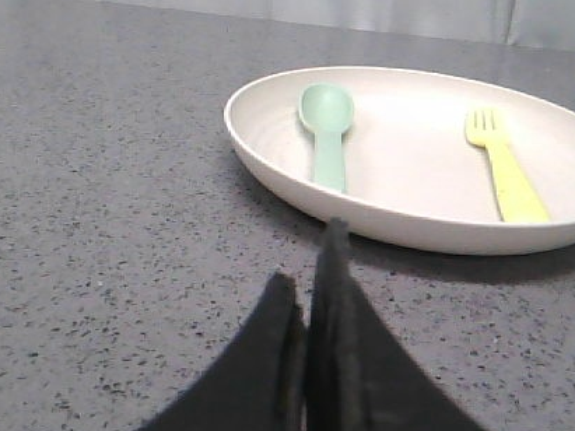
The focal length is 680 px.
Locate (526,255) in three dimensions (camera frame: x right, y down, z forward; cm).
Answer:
(11.3, 1.9, 32.1)

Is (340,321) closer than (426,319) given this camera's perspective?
Yes

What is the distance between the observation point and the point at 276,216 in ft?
1.101

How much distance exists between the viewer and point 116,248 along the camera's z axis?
0.298 metres

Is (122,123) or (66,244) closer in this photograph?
(66,244)

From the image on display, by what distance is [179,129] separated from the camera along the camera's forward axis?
0.425 m

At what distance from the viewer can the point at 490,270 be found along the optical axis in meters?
0.307

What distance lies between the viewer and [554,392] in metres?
0.238

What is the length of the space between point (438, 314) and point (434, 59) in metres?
0.428

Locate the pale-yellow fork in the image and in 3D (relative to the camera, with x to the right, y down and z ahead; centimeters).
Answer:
[504, 167], at (12.2, -2.7, 38.2)

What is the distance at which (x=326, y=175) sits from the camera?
35.2 centimetres

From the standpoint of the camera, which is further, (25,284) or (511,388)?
(25,284)

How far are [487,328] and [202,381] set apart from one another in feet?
0.667

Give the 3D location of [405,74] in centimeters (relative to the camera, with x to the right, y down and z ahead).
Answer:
(8.3, -9.9, 47.4)

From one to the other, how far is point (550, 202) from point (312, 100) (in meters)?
0.158

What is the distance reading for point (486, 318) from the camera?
0.274 m

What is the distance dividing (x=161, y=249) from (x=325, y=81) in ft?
0.673

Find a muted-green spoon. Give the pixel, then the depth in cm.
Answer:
(328,129), 40.7 cm

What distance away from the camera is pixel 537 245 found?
29.6 centimetres
